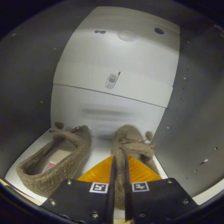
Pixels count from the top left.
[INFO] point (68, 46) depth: 22.3 cm
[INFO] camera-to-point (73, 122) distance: 29.3 cm
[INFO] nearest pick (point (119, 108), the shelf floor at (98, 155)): The shelf floor at (98, 155)
